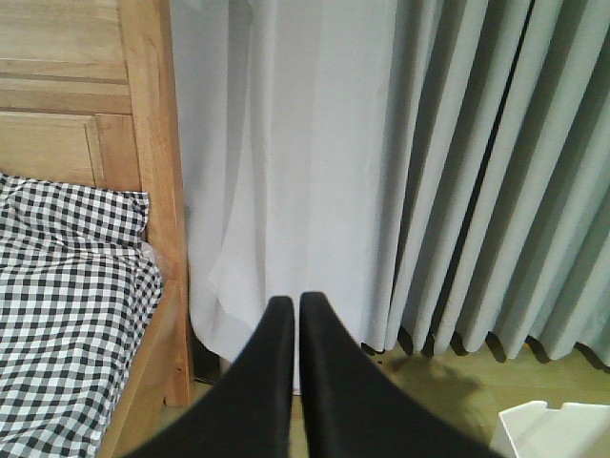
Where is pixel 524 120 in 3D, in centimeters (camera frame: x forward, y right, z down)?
(109.7, 52.9, -20.5)

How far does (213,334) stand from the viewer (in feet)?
3.456

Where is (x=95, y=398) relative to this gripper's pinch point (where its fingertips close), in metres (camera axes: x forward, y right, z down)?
(0.473, -0.249, 0.205)

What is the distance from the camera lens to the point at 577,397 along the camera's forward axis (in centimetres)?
129.0

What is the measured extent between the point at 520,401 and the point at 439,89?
2.827ft

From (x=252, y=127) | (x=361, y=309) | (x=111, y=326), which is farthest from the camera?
(x=361, y=309)

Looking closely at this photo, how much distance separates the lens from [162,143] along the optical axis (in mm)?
835

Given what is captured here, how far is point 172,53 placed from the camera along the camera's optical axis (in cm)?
81.3

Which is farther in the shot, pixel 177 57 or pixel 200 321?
pixel 200 321

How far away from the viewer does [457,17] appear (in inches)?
36.25

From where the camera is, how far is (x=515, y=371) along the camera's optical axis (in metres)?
1.360

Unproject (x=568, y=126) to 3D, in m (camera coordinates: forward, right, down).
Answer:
(1.045, 0.600, -0.182)

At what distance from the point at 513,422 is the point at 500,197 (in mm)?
625

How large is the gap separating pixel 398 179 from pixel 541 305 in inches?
22.59

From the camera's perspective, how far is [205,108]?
945 mm

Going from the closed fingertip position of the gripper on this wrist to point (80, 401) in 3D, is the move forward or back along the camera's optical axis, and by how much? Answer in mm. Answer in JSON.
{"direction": "forward", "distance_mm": 461}

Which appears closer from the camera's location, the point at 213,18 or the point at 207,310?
the point at 213,18

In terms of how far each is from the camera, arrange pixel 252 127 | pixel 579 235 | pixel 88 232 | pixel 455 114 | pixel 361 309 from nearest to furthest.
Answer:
pixel 88 232, pixel 252 127, pixel 455 114, pixel 361 309, pixel 579 235

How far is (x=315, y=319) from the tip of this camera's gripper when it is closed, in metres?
0.020

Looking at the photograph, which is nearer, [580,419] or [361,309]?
[580,419]

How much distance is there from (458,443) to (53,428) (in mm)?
608

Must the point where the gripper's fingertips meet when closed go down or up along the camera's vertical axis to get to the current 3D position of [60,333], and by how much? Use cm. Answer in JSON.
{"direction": "down", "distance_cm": 14.2}

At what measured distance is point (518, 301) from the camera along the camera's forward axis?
4.272 feet

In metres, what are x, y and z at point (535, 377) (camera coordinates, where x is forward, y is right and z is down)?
(1.345, 0.677, 0.474)

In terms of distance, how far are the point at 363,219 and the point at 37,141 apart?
64.1 centimetres

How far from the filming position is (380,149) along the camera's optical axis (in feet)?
3.106

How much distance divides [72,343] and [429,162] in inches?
30.88
